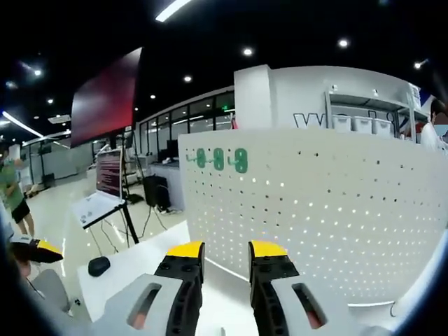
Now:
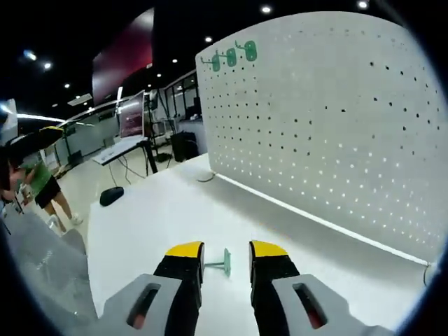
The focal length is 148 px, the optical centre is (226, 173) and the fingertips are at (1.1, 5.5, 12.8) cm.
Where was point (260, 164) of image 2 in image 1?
[240, 251]
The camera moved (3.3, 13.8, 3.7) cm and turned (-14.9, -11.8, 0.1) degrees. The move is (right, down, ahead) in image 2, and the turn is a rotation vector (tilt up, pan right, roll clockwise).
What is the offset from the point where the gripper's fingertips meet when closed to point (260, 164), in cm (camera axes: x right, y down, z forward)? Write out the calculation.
In image 1: (240, 251)
Lens distortion: too large to triangulate
Estimated depth ≈ 30.6 cm
Right of the camera ≈ 7.1 cm
Down from the camera ≈ -1.7 cm
From the fingertips = (right, down, depth) − fingertips = (7.1, -1.7, 30.6) − (1.1, 5.5, 12.8) = (6.0, -7.2, 17.8) cm
If I closed now, would that point be between the fingertips? no
